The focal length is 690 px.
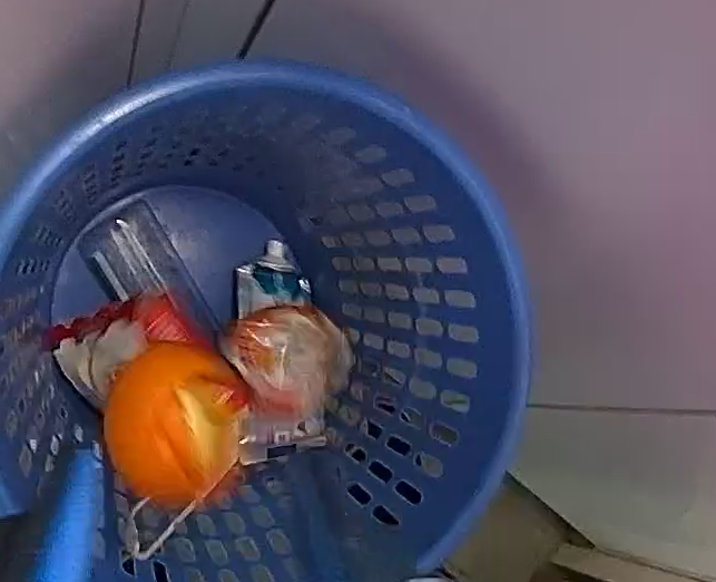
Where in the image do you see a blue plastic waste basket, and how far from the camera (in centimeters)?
[453,302], 35.0 centimeters

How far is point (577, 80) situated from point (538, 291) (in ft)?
0.61

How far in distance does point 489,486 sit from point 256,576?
12.3 centimetres

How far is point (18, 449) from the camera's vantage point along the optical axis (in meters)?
0.26

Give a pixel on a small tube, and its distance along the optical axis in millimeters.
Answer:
[272, 285], 498 millimeters

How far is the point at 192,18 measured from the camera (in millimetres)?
390

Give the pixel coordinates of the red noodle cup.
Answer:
[286,358]

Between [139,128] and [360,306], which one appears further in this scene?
[360,306]

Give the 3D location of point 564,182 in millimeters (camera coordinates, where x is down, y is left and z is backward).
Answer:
(-53, -105, -331)

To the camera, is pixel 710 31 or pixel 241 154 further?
pixel 241 154

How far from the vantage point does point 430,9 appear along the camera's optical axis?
283 millimetres

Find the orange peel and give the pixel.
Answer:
(169,436)

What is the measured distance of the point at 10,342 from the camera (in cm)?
28.0

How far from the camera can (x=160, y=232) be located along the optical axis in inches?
18.56

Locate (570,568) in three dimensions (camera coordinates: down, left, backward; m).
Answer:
(0.369, -0.310, -0.863)

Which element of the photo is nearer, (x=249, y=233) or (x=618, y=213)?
(x=618, y=213)

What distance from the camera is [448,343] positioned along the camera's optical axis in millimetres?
359

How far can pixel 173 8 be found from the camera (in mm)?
357

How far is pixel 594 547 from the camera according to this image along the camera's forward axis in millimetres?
867

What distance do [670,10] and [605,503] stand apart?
593mm

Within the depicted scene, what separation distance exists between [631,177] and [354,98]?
132 mm
